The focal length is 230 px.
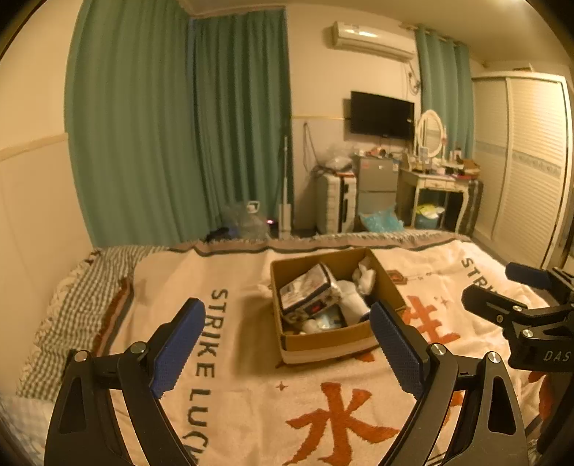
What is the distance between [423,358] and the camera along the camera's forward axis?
68 mm

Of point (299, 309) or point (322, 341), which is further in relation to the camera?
point (299, 309)

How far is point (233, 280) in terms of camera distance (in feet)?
1.810

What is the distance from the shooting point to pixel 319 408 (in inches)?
10.91

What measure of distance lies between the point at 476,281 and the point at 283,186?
1919 millimetres

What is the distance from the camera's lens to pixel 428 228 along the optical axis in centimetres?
192.6

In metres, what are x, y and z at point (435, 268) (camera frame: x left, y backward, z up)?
(-0.432, -0.548, -0.099)

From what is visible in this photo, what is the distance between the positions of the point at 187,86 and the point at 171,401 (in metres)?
2.254

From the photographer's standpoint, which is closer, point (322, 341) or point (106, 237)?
point (322, 341)

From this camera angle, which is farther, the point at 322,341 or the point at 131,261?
the point at 131,261

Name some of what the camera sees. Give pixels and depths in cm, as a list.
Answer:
- open cardboard box [326, 340]: 31.2 cm
- patterned pouch [310, 292]: 40.8 cm
- bed blanket [251, 397]: 30.1 cm

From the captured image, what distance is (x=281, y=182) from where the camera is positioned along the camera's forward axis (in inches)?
86.51

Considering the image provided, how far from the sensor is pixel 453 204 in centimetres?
203.9

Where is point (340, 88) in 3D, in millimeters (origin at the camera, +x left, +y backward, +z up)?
(-514, -1812, 1392)

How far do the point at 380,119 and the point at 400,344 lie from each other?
2.310m

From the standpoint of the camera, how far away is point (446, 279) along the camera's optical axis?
0.503m

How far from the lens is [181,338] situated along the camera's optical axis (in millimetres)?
87

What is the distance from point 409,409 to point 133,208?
4.436ft
